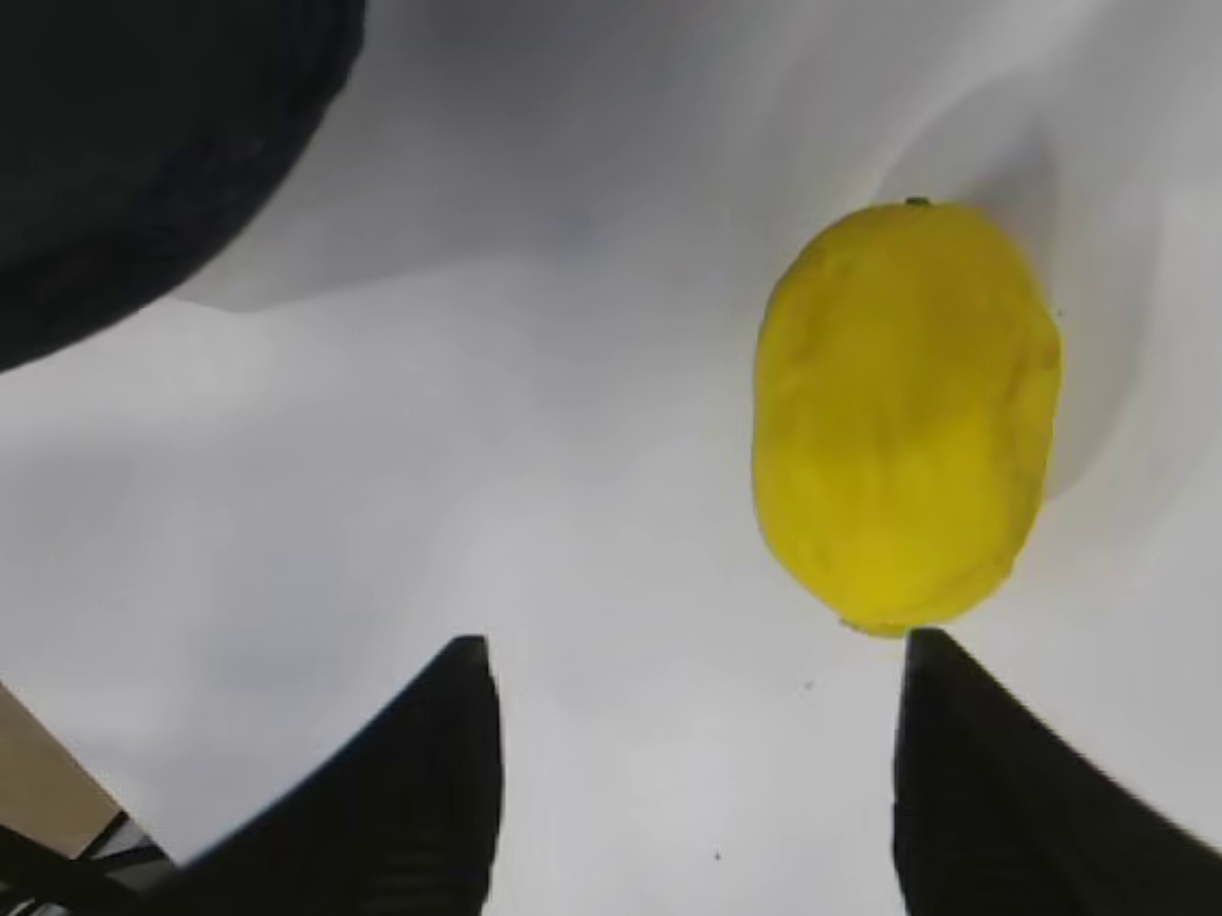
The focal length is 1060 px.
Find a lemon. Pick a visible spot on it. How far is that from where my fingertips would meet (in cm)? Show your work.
Where the fingertips would meet: pixel (690, 705), depth ≈ 12.1 cm
Lemon: pixel (908, 352), depth ≈ 16.2 cm
Forward = object depth − fingertip depth = 16.2 − 12.1 = 4.1 cm
Right of the fingertips ≈ 3.3 cm
Down from the fingertips ≈ -4.5 cm
Total distance = √(forward² + right² + down²) = √(4.1² + 3.3² + (-4.5)²) = 6.9 cm
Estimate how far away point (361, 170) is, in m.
0.243
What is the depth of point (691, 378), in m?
0.221
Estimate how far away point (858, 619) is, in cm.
17.7
